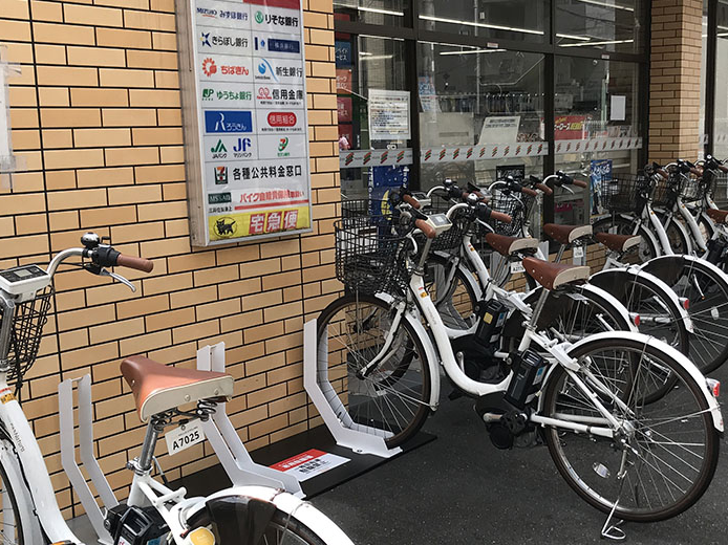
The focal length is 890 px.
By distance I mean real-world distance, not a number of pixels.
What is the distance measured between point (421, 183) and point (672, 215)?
2146mm

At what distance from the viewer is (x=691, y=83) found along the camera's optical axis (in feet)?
29.8

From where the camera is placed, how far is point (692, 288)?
5715 mm

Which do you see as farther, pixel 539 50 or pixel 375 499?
pixel 539 50

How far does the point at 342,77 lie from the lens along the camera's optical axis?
6028 millimetres

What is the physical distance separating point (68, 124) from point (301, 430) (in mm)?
1948

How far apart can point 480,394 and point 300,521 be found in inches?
90.4

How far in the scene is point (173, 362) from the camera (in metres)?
4.14

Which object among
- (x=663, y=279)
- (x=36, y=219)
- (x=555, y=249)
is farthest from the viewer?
(x=555, y=249)

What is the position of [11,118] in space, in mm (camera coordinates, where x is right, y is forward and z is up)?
(-1303, 3486, 567)

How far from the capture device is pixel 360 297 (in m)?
4.63

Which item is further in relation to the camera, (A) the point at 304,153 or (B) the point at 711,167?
(B) the point at 711,167

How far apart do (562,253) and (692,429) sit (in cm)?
192

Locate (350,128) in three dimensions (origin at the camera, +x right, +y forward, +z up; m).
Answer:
(-0.08, 6.15, 0.98)

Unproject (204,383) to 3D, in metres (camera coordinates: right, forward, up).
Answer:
(-0.41, 2.33, -0.29)

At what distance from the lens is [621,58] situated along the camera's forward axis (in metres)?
8.82

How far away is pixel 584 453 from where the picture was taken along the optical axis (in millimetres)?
4267

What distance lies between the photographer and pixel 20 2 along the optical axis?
11.5 feet

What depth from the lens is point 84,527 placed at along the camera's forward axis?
12.1 feet

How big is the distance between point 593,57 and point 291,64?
192 inches

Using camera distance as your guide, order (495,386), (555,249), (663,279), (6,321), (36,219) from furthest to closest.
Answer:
(555,249) → (663,279) → (495,386) → (36,219) → (6,321)

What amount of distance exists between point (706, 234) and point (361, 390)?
154 inches

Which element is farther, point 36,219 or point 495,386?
point 495,386
